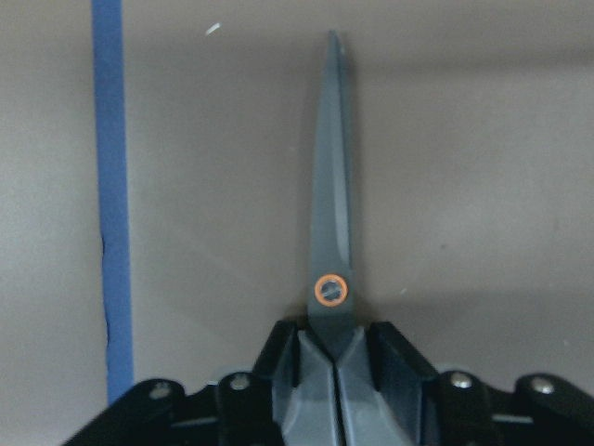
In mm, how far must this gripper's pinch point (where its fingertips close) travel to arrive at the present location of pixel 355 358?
24

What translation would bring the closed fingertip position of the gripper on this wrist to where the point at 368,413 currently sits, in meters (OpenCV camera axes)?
(0.009, 0.002, -0.024)

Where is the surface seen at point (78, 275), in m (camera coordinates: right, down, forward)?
(-0.078, 0.019, 0.150)

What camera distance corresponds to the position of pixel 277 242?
0.484 ft

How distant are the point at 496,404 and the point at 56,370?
0.144 metres

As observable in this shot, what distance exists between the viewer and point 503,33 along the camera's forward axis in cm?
14.1

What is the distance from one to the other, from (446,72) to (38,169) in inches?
5.62

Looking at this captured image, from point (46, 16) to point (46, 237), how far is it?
7.5 centimetres

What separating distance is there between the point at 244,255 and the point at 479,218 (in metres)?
0.081

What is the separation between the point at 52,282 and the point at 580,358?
7.33 inches

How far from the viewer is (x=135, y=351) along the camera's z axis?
5.98 inches

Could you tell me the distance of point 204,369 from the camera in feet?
0.497

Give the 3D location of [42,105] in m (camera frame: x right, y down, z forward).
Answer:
(-0.088, -0.040, 0.146)

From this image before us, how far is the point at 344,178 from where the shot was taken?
145 mm

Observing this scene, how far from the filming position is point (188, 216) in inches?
5.83

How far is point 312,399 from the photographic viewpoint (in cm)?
13.8

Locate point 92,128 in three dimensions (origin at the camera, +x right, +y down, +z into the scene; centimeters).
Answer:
(-7.1, -3.2, 14.7)

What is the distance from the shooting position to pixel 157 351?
0.497ft

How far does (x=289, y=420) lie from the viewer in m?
0.137

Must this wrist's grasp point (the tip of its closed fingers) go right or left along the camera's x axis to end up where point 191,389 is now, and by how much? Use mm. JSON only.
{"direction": "left", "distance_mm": 51}

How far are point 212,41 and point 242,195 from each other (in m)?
0.052
